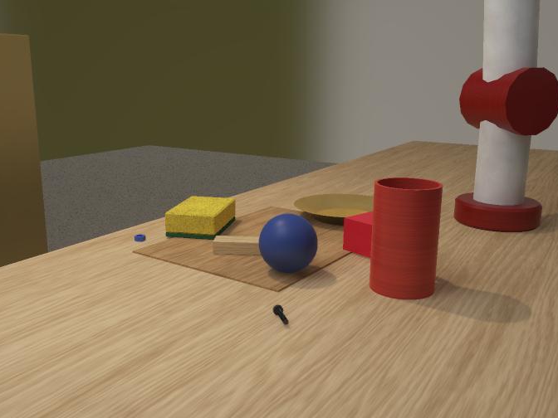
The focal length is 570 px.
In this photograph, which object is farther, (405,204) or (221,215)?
(221,215)

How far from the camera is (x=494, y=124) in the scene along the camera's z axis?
2.706ft

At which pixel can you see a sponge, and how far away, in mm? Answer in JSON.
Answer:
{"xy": [200, 217], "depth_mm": 762}

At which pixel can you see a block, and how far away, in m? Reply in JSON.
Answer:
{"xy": [236, 245], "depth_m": 0.702}

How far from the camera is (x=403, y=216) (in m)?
0.560

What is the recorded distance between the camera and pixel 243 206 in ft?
3.187

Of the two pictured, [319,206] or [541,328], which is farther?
[319,206]

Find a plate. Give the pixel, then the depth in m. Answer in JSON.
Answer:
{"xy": [335, 206], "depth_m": 0.937}

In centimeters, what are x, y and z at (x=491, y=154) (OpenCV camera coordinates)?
(30.9, -7.9, 83.4)

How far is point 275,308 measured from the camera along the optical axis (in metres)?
0.534

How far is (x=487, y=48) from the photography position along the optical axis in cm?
81.3

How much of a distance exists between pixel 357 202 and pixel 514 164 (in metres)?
0.244

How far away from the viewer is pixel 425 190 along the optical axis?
0.554m

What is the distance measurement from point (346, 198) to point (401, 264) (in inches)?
15.32

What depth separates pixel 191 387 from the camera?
412 mm

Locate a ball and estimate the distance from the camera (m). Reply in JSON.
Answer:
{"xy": [288, 243], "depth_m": 0.609}

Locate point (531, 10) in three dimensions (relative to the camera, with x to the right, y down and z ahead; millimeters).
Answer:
(341, -269, 778)

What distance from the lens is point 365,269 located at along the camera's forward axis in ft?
2.180

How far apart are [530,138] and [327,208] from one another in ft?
1.040

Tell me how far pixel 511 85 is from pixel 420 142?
1118 millimetres
